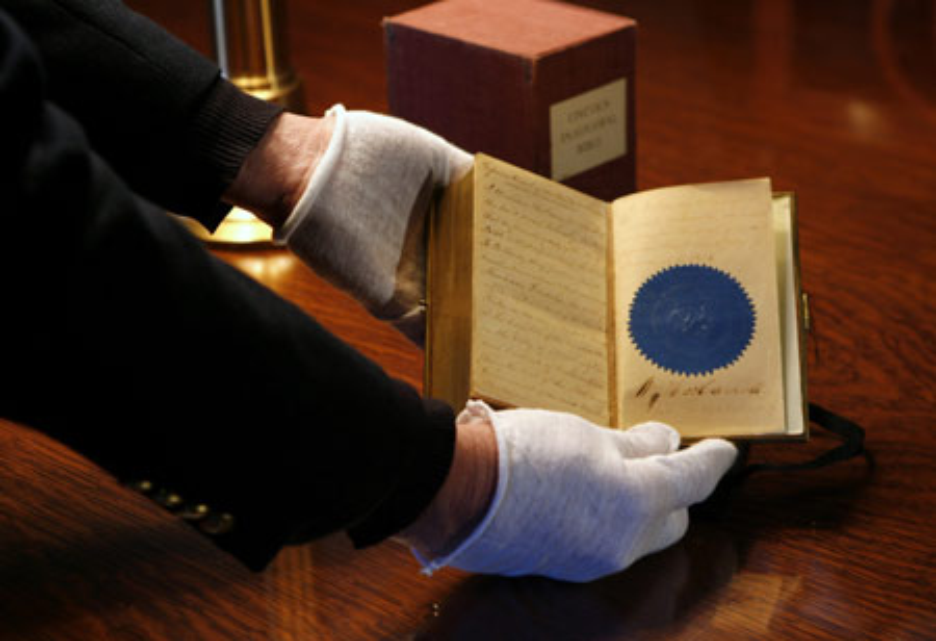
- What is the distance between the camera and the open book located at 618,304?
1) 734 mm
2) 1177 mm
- 2
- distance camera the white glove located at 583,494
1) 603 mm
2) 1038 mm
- 2
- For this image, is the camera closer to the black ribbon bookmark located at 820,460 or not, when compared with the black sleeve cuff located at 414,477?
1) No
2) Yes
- 1
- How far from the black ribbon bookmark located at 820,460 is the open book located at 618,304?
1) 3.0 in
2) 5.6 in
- 2
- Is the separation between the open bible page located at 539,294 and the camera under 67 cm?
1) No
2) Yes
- 1
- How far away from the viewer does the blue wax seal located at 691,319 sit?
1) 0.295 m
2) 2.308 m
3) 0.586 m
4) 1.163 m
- 4
